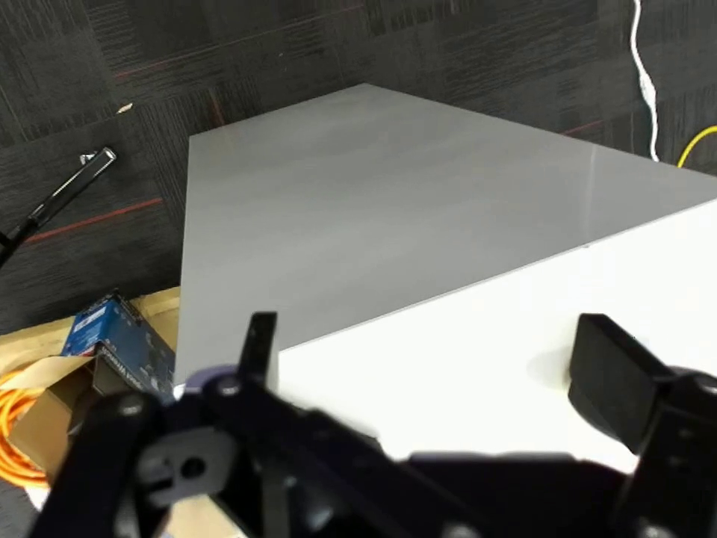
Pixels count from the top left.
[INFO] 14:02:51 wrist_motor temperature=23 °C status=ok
Which one's further back, the spot at column 370, row 271 or the blue carton at column 126, row 332?
the blue carton at column 126, row 332
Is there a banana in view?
No, there isn't.
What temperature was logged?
23 °C
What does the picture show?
A black gripper is over a white surface beside a grey panel, with dark carpet, boxes and cables around them.
